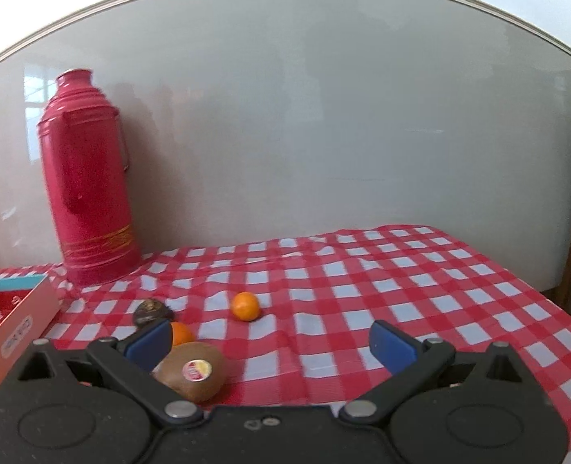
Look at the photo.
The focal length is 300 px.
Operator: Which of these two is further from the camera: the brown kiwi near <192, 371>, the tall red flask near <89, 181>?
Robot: tall red flask
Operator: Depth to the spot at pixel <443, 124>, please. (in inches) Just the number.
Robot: 21.4
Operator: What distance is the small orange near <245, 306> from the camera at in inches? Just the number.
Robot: 12.2
